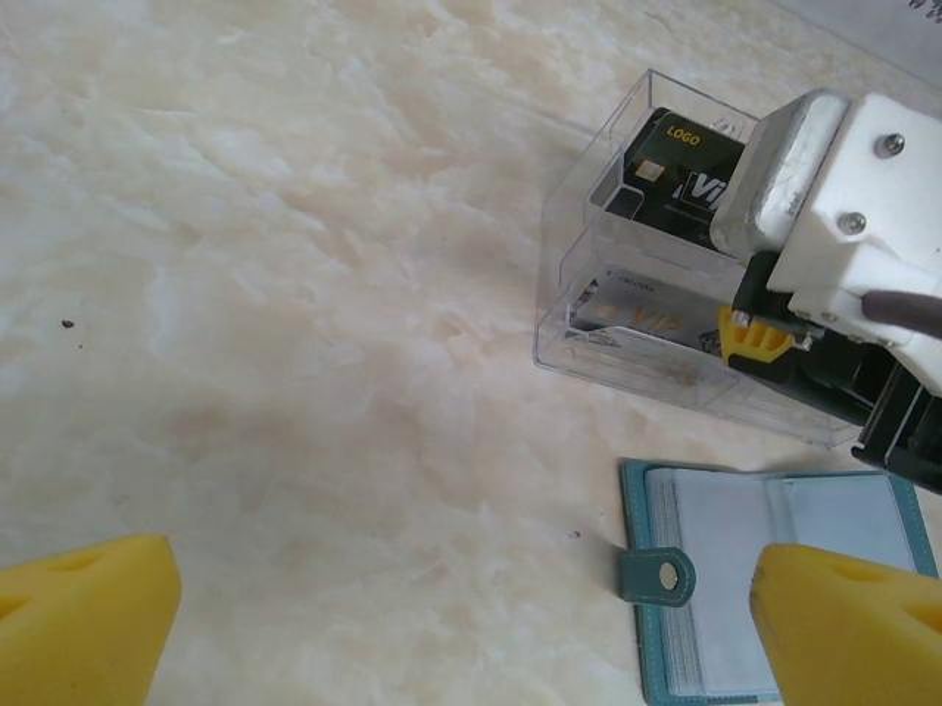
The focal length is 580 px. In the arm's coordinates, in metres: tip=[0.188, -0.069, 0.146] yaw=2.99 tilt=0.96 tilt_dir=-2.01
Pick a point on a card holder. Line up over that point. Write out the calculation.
Card holder: at (736, 567)
Spot straight below the gripper: (323, 603)
Error right in the picture ≈ 0.186 m
Error up in the picture ≈ 0.018 m
Picture right, in the arm's axes = (cos(yaw), sin(yaw)) = (cos(2.99), sin(2.99)) = (-0.989, 0.151)
Picture up, in the arm's axes = (-sin(yaw), cos(yaw)) = (-0.151, -0.989)
Move = error right × picture right + error up × picture up = 0.186 × (-0.989, 0.151) + 0.018 × (-0.151, -0.989) = (-0.187, 0.010) m
Goal = tip + move = (0.188, -0.069) + (-0.187, 0.010) = (0.001, -0.059) m
Distance to move = √((-0.187)² + 0.010²) = 0.187 m
Lined up before the move (within 0.02 m)? 0.187 ≥ 0.02, so no
